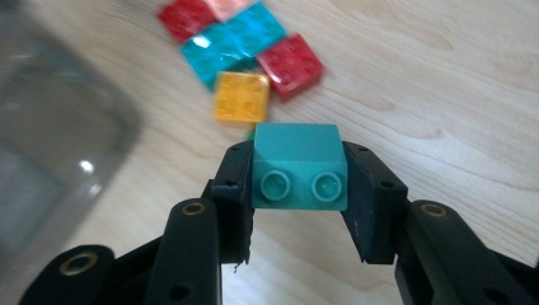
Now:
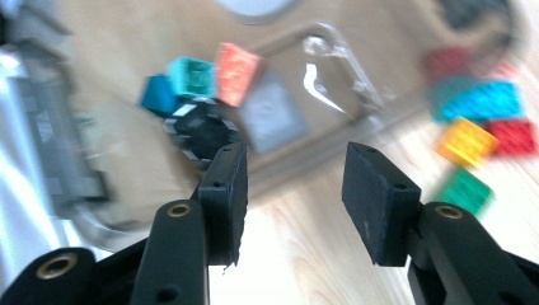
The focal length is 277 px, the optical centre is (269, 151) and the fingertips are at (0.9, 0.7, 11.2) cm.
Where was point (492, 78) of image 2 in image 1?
[234, 9]
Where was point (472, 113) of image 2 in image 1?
[230, 61]
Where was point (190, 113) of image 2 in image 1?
out of view
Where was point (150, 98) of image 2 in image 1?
out of view
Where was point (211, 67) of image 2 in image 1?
out of view
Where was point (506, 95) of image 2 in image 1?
[256, 21]
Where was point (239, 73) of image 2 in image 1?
out of view
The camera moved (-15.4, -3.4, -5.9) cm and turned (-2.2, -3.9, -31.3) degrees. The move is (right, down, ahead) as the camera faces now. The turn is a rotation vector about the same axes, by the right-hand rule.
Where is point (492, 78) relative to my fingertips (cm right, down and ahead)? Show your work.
In image 1: (234, 9)
Lens distortion: small
Corrected for the turn = (234, 9) rotated by (2.2, 3.9, 31.3) degrees = (335, 3)
Parallax in x = 335 - 492 = -157 px
Pixels from centre = 335 - 269 = 66 px
Depth = (focal length · move right - pixels from centre · move ahead) / parallax = (277 · (-15.4) - 66 · (-5.9)) / (-157) = (-4265.8 - (-389.4)) / (-157) = -3876.4 / (-157) = 24.7 cm
Right of the camera ≈ 20.1 cm
Down from the camera ≈ -6.7 cm
Offset = (right, down, depth) - fingertips = (20.1, -6.7, 24.7) - (0.9, 0.7, 11.2) = (19.2, -7.4, 13.5) cm
If I closed now, would that point be between the fingertips? no
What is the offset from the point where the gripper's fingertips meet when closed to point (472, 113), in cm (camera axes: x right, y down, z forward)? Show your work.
In image 1: (230, 61)
Lens distortion: small
Corrected for the turn = (230, 61) rotated by (2.2, 3.9, 31.3) degrees = (304, 47)
Parallax in x = 304 - 472 = -168 px
Pixels from centre = 304 - 269 = 35 px
Depth = (focal length · move right - pixels from centre · move ahead) / parallax = (277 · (-15.4) - 35 · (-5.9)) / (-168) = (-4265.8 - (-206.5)) / (-168) = -4059.3 / (-168) = 24.2 cm
Right of the camera ≈ 17.9 cm
Down from the camera ≈ -3.4 cm
Offset = (right, down, depth) - fingertips = (17.9, -3.4, 24.2) - (0.9, 0.7, 11.2) = (17.0, -4.1, 13.0) cm
If I closed now, would that point be between the fingertips? no
